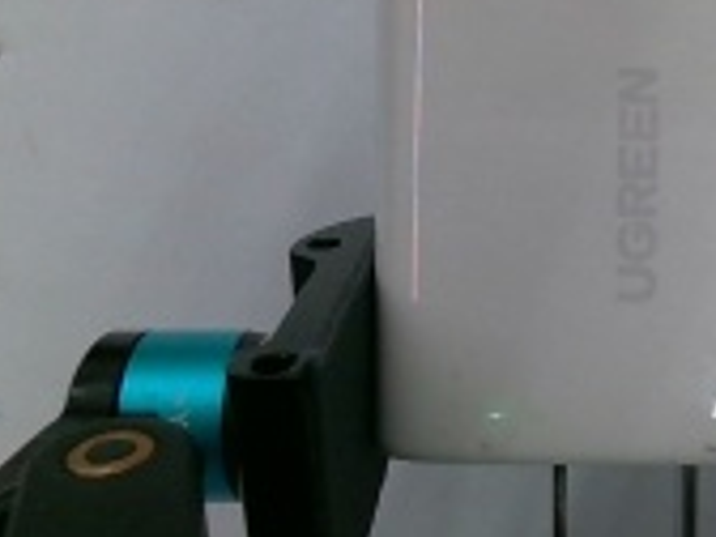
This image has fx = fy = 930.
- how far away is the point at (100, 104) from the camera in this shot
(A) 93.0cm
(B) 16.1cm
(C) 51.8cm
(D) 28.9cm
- (B) 16.1cm
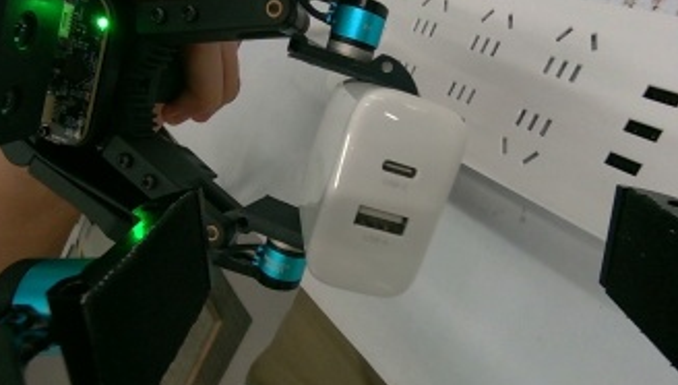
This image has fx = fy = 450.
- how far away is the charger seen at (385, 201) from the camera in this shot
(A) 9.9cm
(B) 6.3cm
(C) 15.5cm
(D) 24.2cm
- (A) 9.9cm
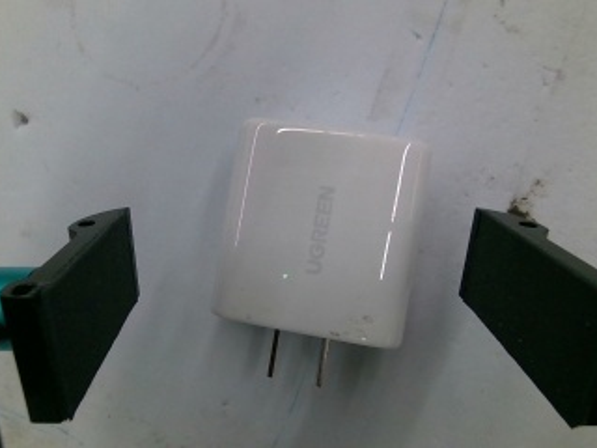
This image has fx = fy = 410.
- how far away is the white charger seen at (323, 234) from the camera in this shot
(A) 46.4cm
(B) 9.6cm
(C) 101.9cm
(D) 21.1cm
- (B) 9.6cm
